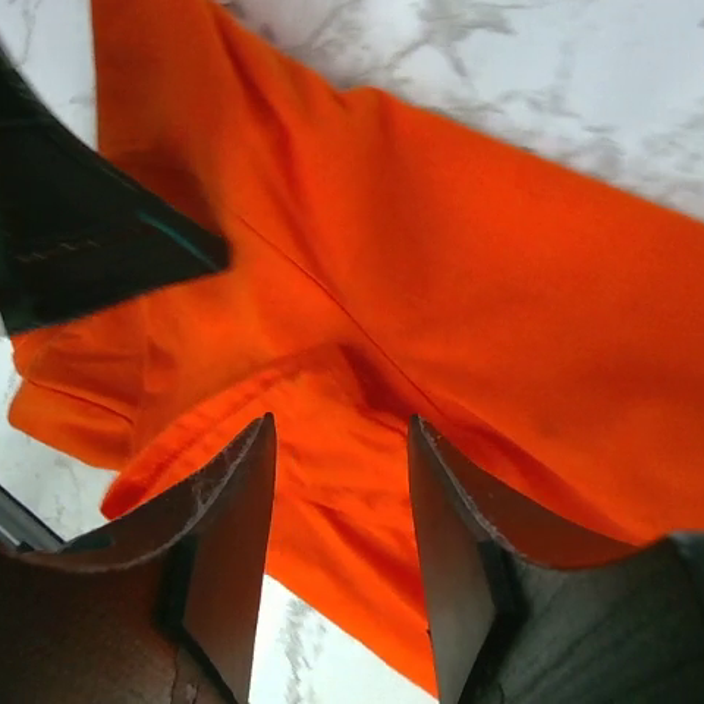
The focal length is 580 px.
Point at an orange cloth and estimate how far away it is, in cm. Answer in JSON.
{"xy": [612, 352], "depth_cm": 19.1}
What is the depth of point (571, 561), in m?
0.064
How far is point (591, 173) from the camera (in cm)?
18.8
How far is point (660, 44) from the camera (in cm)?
17.3
